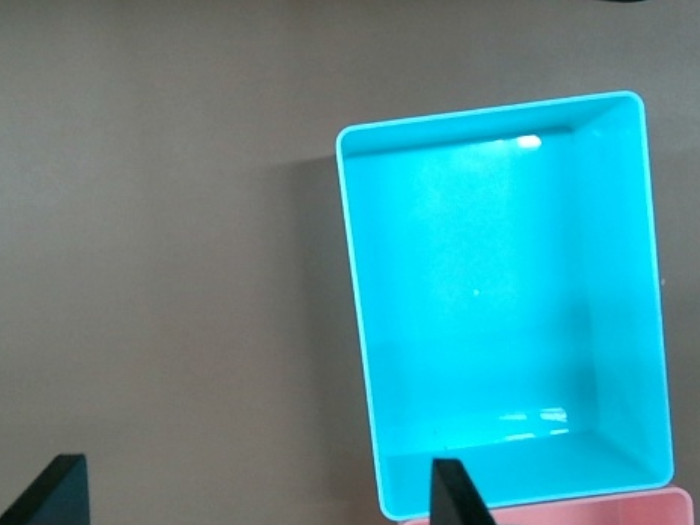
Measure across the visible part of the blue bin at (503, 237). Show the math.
Actual span: about 25.3 cm
Opposite edges: (359, 324), (658, 287)
Span in pixels = sqrt((658 - 359)^2 + (324 - 287)^2) = 301 px
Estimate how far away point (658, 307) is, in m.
0.453
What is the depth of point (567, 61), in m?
0.547
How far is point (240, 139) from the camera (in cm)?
55.2
